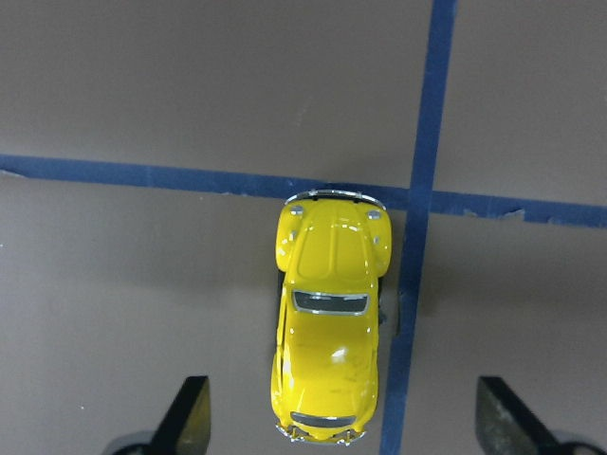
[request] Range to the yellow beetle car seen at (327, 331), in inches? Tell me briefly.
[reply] The depth of the yellow beetle car seen at (327, 331) is 6.6 inches.
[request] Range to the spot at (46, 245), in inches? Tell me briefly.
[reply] The depth of the spot at (46, 245) is 8.0 inches.
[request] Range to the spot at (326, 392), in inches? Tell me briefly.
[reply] The depth of the spot at (326, 392) is 6.7 inches.
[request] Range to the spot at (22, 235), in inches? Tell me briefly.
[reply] The depth of the spot at (22, 235) is 8.0 inches.
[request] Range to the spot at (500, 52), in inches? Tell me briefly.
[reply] The depth of the spot at (500, 52) is 7.2 inches.
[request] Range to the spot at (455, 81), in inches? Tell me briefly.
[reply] The depth of the spot at (455, 81) is 7.3 inches.
